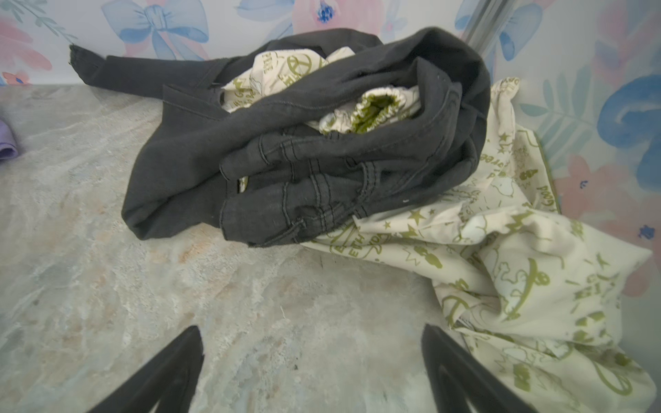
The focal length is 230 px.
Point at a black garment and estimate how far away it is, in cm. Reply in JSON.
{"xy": [320, 178], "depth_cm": 18.5}
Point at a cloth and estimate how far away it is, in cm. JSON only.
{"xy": [526, 273], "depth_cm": 15.5}
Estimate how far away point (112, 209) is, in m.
0.270
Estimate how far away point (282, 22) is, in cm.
36.4
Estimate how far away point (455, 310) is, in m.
0.188
